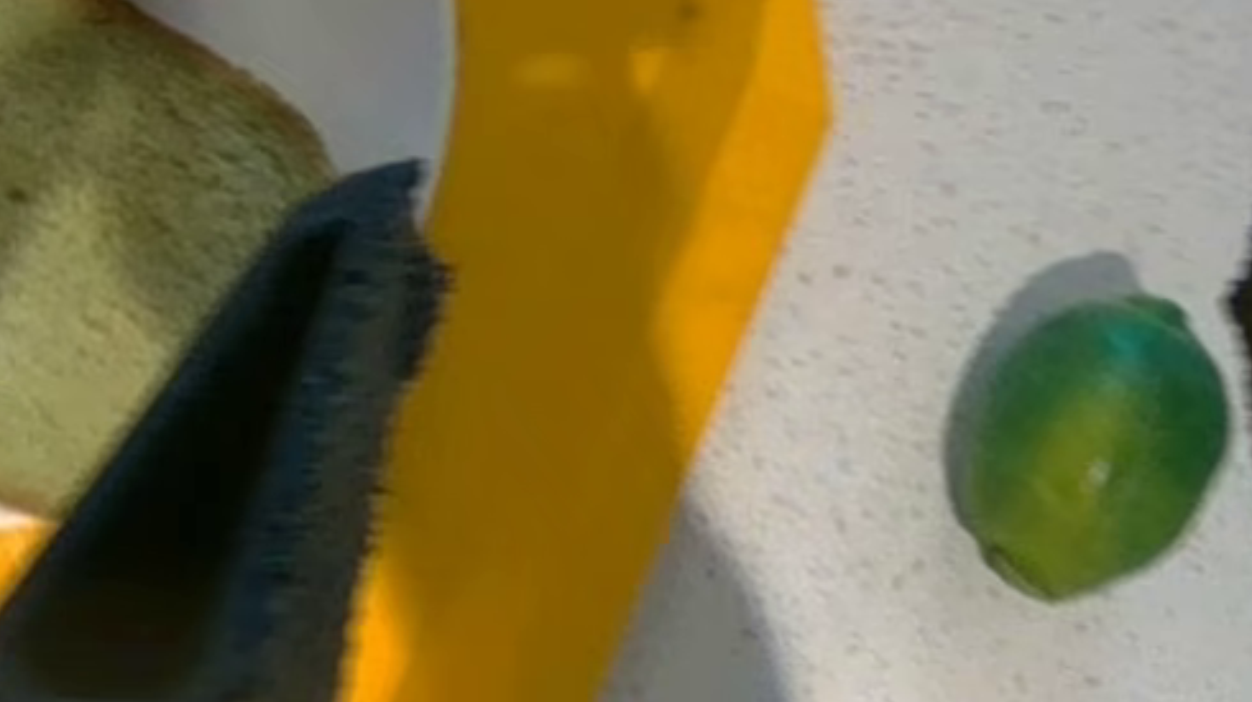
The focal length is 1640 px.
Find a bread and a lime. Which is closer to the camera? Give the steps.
Bread: at (6, 187), depth ≈ 33.6 cm
Lime: at (1084, 455), depth ≈ 42.8 cm
Comparison: 33.6 < 42.8
Answer: bread
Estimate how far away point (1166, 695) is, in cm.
52.3
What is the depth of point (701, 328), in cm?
40.5
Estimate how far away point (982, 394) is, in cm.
47.5
